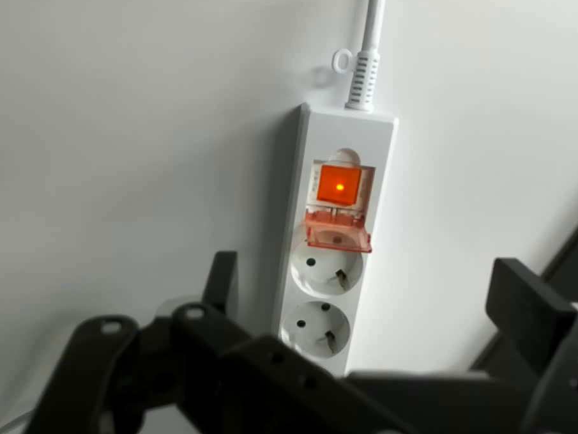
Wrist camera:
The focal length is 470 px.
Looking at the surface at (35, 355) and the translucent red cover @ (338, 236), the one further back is the surface at (35, 355).
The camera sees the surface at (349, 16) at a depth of 0.257 m.
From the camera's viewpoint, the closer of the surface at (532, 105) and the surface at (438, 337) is the surface at (532, 105).
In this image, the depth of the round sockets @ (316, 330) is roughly 0.285 m.
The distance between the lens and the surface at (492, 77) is 0.269 m.
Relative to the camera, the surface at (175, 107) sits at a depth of 0.268 m.
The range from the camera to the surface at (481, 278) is 0.309 m.
